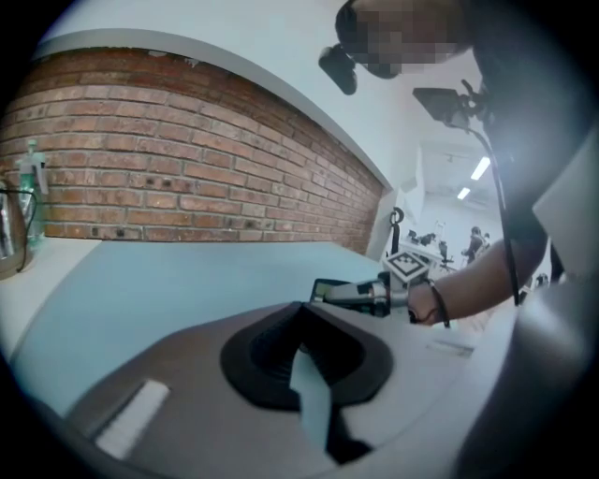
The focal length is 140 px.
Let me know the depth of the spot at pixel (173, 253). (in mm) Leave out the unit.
364

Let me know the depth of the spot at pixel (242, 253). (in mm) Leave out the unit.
513

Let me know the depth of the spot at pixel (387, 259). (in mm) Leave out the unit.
234

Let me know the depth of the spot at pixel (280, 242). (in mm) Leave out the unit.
728

